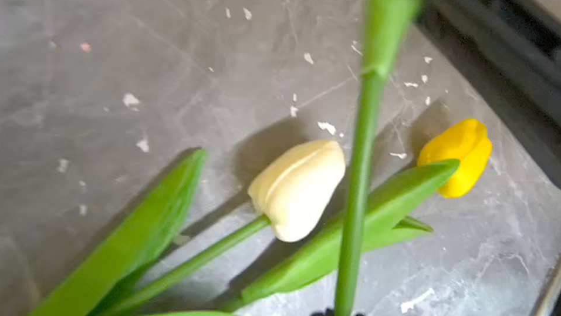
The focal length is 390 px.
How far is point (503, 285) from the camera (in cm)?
27.4
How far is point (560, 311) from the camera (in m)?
0.296
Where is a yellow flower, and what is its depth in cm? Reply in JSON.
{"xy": [458, 156], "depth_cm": 21.9}
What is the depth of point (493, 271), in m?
0.270
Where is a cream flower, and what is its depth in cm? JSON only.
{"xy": [297, 188], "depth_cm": 16.1}
